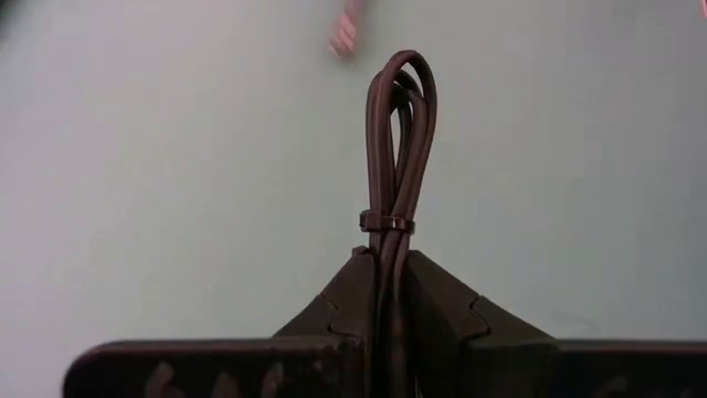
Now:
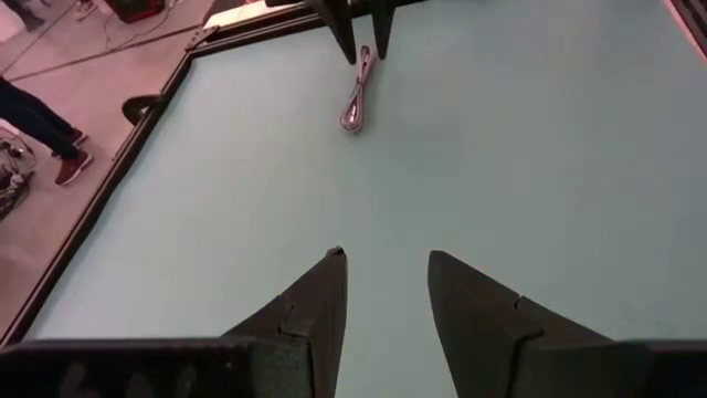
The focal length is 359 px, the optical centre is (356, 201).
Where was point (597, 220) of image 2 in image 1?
[605, 221]
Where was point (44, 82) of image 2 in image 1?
out of view
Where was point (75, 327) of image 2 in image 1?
out of view
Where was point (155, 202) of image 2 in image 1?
[68, 106]
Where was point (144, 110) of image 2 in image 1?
out of view
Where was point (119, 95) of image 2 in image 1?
out of view
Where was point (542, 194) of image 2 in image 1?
[558, 183]
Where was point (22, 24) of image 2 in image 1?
out of view
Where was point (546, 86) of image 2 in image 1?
[573, 54]
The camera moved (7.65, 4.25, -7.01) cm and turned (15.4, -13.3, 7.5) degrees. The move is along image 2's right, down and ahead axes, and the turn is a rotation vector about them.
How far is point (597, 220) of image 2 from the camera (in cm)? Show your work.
In image 1: (605, 221)
Lens distortion: small
With the camera's turn undone = (605, 221) rotated by (-15.4, 13.3, -7.5) degrees = (780, 289)
Disparity in x = 780 - 597 = 183 px
Pixels from centre = 780 - 356 = 424 px
Depth = (focal length × move right - pixels from centre × move ahead) / disparity = (359 × 7.65 - 424 × (-7.01)) / 183 = (2746.35 - (-2972.24)) / 183 = 5718.59 / 183 = 31.2 cm
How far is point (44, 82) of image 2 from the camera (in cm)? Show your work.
In image 1: out of view, so can't triangulate
Estimated depth ≈ 343.3 cm
